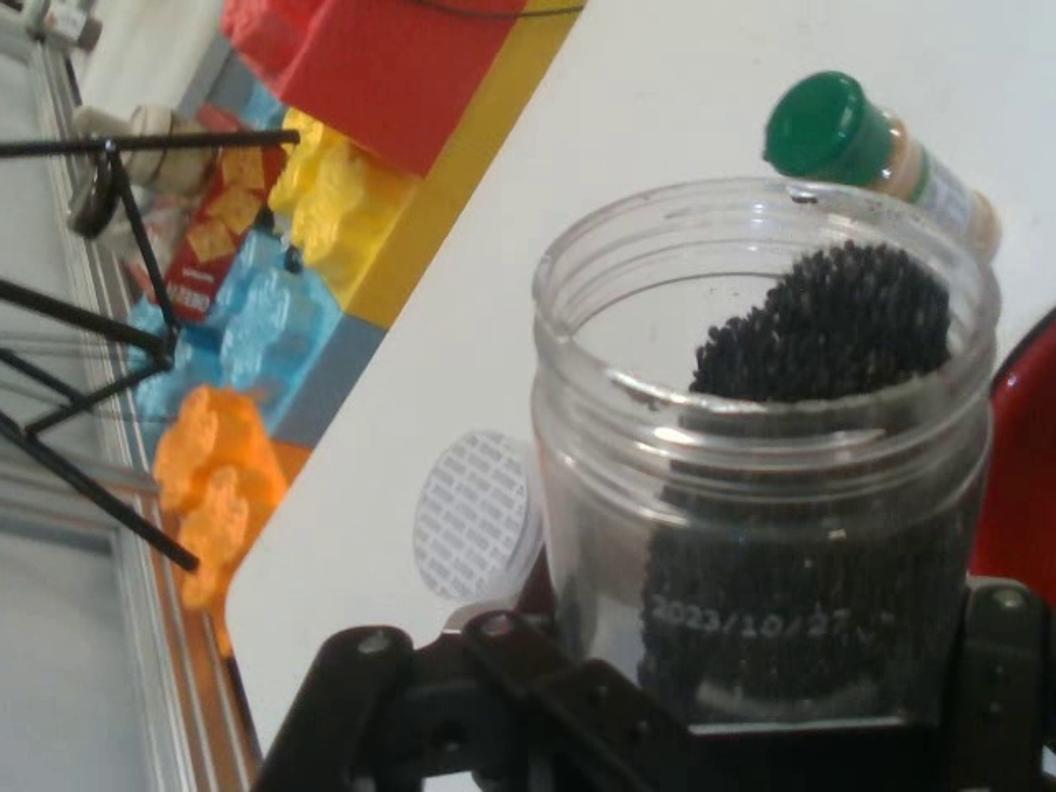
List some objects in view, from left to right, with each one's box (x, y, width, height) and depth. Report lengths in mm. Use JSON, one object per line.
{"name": "black metal rack", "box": [0, 130, 299, 441], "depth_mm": 1033}
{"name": "red cracker box", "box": [165, 147, 120, 175], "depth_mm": 1048}
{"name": "red plastic block", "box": [221, 0, 304, 175], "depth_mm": 842}
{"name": "orange plastic block", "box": [269, 111, 150, 196], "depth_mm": 931}
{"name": "white round lid", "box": [412, 431, 131, 171], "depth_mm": 358}
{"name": "green cap spice bottle", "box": [764, 71, 238, 190], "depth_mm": 321}
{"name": "red bowl", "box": [970, 310, 86, 296], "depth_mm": 290}

